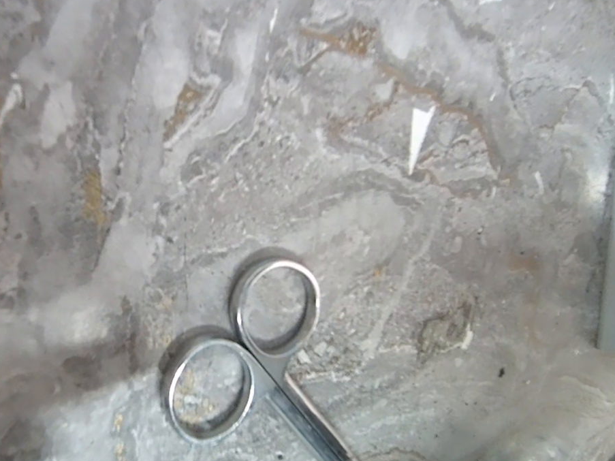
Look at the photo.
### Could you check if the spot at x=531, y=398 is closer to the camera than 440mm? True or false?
true

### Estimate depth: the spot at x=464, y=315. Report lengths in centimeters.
20.5cm

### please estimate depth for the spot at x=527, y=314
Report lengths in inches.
9.6in

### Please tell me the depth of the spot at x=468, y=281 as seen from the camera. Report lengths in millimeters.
200mm

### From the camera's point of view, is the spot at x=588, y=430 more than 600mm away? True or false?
false

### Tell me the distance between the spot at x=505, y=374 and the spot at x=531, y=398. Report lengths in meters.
0.042m

